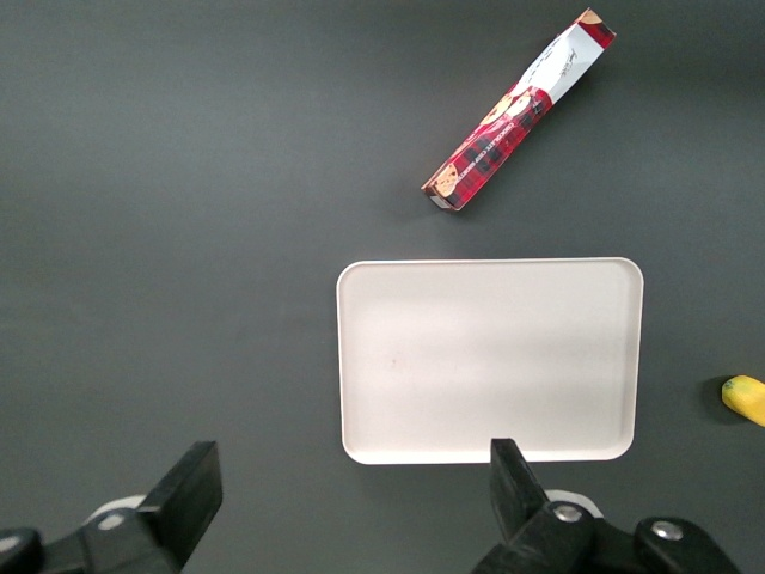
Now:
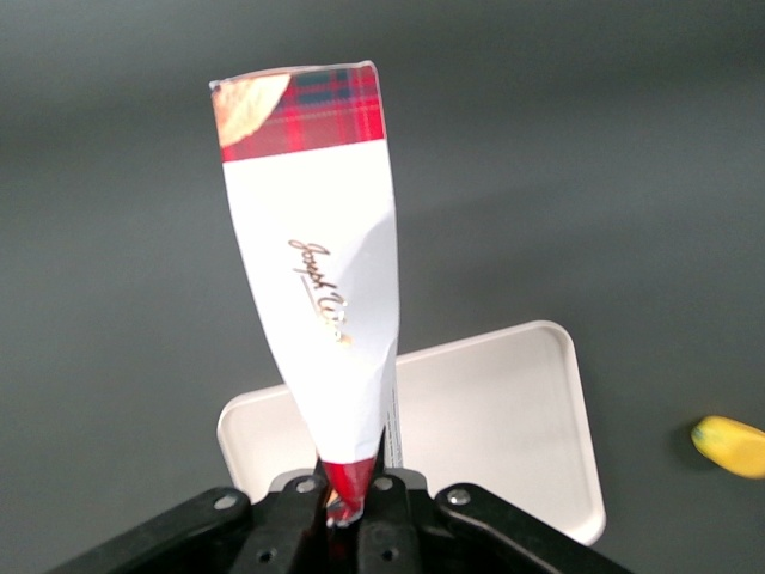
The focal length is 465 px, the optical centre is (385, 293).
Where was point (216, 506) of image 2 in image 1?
on the gripper
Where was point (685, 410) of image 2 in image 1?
[718, 367]
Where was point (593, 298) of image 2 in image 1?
[665, 254]
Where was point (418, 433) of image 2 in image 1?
[502, 327]
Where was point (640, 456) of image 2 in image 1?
[673, 396]
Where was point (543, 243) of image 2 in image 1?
[636, 200]
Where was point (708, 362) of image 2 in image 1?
[745, 332]
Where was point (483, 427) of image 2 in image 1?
[554, 336]
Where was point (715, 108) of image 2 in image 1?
out of view
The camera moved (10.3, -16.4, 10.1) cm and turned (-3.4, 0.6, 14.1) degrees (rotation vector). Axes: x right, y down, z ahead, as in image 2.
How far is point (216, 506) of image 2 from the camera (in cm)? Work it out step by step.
In image 1: it moves with the camera, so can't triangulate
Estimated depth ≈ 10.6 cm
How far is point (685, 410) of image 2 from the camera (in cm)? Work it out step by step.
In image 1: (718, 367)
Lens distortion: small
Without the rotation = (718, 367) rotated by (3.4, -0.6, -14.1) degrees = (714, 257)
Shift in y = 257 - 410 = -153 px
Pixels from centre = 257 - 293 = -36 px
Depth = (focal length * move down - pixels from centre * move ahead) / shift = (465 * (-16.4) - (-36) * 10.1) / (-153) = (-7626 - (-363.6)) / (-153) = -7262.4 / (-153) = 47.5 cm
